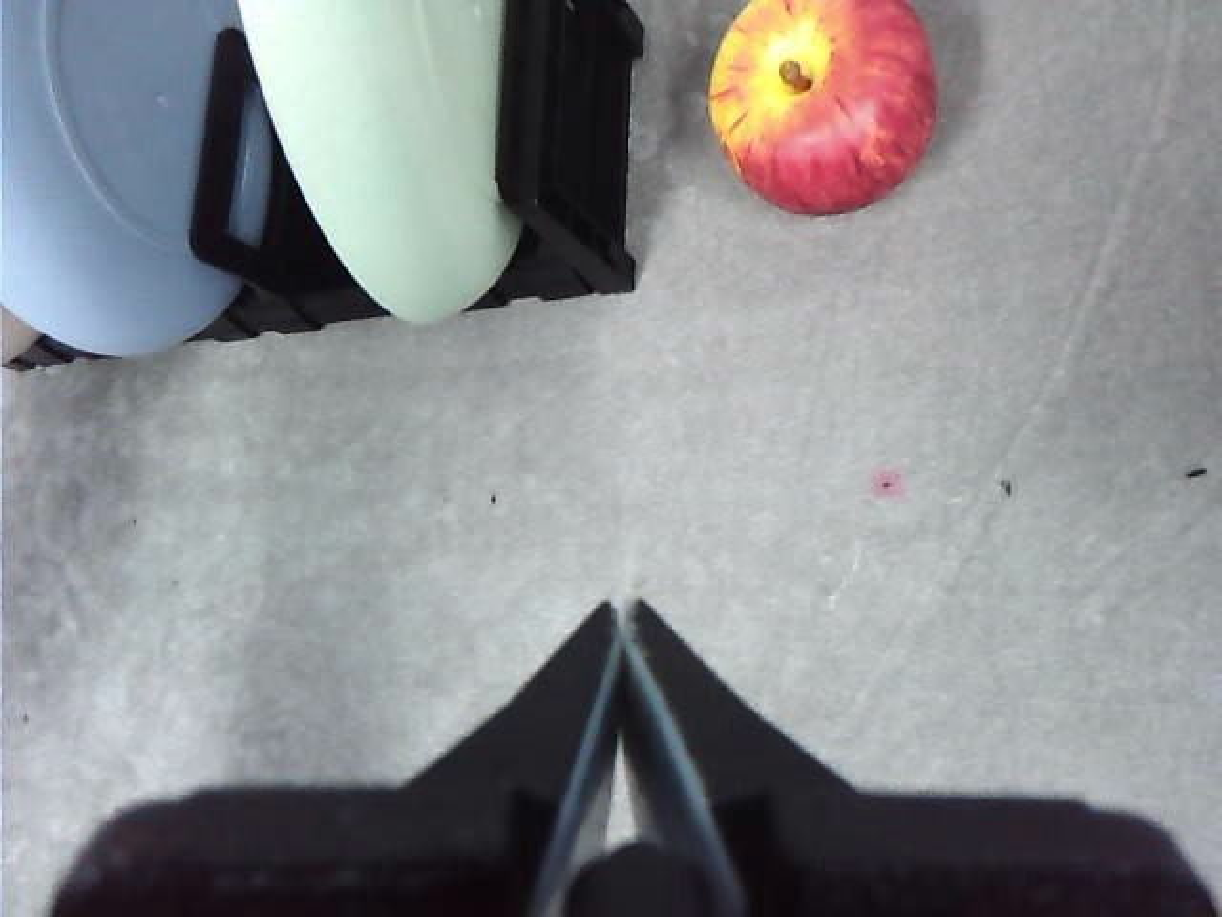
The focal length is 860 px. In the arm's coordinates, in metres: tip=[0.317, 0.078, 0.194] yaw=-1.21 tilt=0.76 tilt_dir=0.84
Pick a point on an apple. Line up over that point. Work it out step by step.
Apple: at (825, 85)
Going straight down, the gripper lands at: (834, 670)
Offset right in the image ≈ 0.021 m
Offset up in the image ≈ 0.172 m
Image right, in the arm's axes = (cos(yaw), sin(yaw)) = (cos(-1.21), sin(-1.21)) = (0.353, -0.936)
Image up, in the arm's axes = (-sin(yaw), cos(yaw)) = (0.936, 0.353)
Move = offset right · image right + offset up · image up = 0.021 · (0.353, -0.936) + 0.172 · (0.936, 0.353) = (0.168, 0.041) m
Goal = tip + move = (0.317, 0.078) + (0.168, 0.041) = (0.485, 0.119) m
Length of the move = √(0.168² + 0.041²) = 0.173 m
Lined up before the move (within 0.02 m)? 0.173 ≥ 0.02, so no
